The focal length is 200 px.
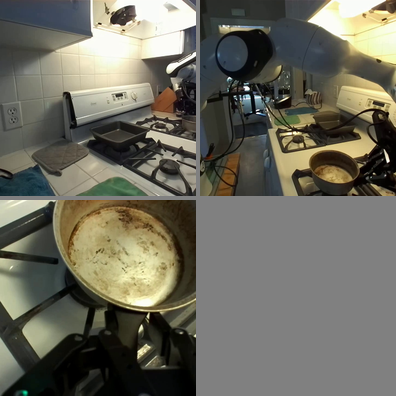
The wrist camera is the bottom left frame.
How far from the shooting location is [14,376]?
0.205 m

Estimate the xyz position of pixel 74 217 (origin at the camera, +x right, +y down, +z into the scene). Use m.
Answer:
(-0.023, -0.079, 0.196)

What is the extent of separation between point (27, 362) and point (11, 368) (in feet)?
0.055

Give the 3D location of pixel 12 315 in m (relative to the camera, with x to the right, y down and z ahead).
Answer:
(-0.099, 0.020, 0.231)

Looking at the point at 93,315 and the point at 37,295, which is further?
the point at 37,295

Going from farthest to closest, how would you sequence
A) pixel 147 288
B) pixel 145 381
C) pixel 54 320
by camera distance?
pixel 54 320 > pixel 147 288 > pixel 145 381

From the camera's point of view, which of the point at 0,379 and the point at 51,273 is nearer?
the point at 0,379

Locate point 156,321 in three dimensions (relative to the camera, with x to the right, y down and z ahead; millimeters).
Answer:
(44, 17, 150)

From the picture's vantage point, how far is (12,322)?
0.654 ft

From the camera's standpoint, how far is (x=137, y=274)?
7.99 inches

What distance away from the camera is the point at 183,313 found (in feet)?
0.806

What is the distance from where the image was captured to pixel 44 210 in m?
0.265

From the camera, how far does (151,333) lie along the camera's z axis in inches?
6.46

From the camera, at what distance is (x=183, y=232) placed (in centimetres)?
21.2

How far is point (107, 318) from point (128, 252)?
89 millimetres

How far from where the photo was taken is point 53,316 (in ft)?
0.808

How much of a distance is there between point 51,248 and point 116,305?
0.494 feet

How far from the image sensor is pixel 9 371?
206 mm

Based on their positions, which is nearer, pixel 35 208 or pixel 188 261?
pixel 188 261

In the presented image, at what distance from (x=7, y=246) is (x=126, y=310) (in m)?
0.185

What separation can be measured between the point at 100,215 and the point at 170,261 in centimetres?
8.8

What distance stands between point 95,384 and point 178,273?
0.479 feet

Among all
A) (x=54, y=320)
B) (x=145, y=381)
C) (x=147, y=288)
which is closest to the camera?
(x=145, y=381)
